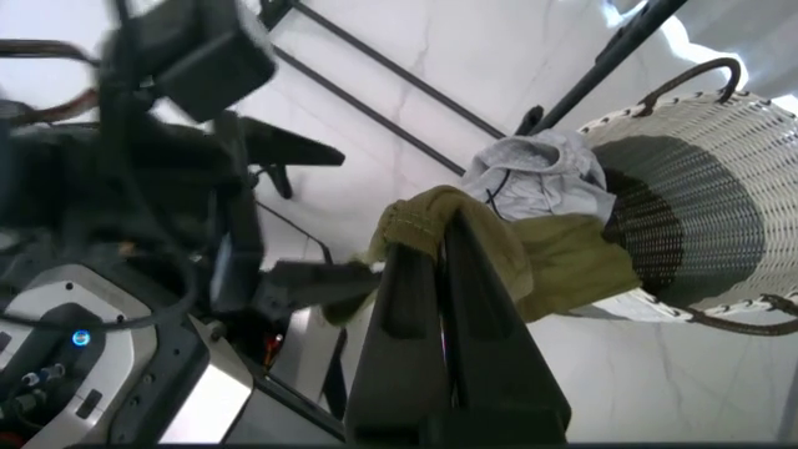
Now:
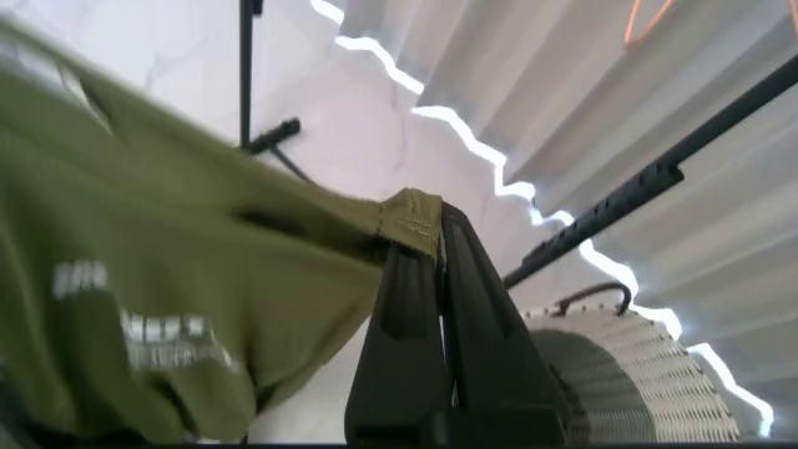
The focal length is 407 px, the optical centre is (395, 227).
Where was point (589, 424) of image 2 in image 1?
[681, 231]
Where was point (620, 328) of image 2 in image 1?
[724, 118]
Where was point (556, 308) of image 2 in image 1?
[641, 107]
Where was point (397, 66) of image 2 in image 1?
out of view
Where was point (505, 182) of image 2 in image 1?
out of view
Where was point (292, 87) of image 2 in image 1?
out of view
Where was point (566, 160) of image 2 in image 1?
out of view
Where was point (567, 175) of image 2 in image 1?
out of view
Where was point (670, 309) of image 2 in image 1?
[791, 93]
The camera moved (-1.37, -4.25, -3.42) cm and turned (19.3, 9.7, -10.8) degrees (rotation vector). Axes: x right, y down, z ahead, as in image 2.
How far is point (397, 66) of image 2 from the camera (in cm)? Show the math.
Match in image 1: out of view, so can't triangulate
Estimated depth: about 150.6 cm
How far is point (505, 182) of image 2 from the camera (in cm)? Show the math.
Match in image 1: out of view, so can't triangulate
Estimated depth: about 140.6 cm
